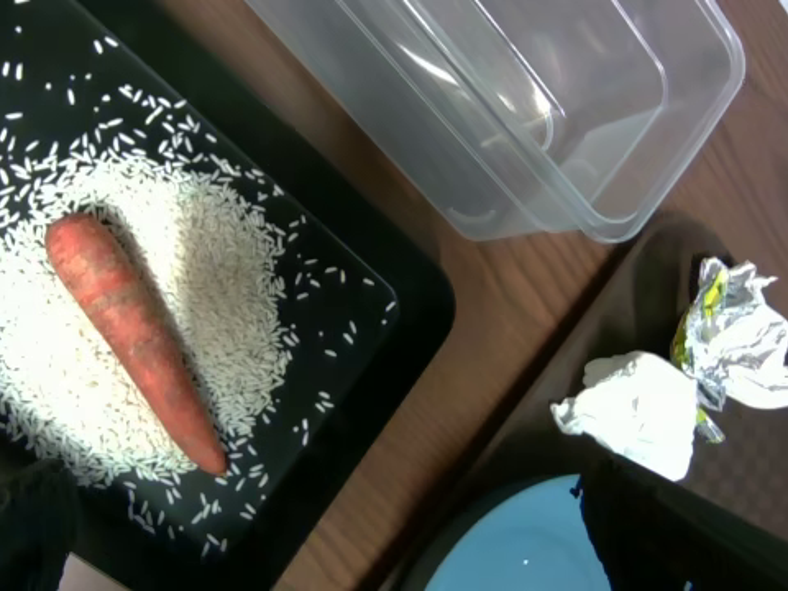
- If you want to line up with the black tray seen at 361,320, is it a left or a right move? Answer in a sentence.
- To bring the tool in line with the black tray seen at 361,320, nudge it right.
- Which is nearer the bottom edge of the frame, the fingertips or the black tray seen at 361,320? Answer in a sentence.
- The fingertips are nearer the bottom of the frame than the black tray seen at 361,320.
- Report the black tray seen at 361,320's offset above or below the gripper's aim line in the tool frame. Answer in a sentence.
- The gripper's vertical error to the black tray seen at 361,320, expressed in its own frame, is 6.2 cm down.
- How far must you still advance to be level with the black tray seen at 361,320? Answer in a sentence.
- Moving straight along its axis, the tool tip reaches the level of the black tray seen at 361,320 after 17.5 cm.
